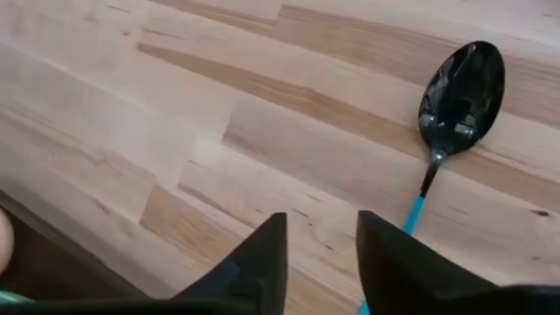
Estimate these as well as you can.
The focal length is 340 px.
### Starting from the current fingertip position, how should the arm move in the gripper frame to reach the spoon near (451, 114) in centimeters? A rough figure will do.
Looks like 8 centimetres right, 1 centimetre up and 10 centimetres forward.

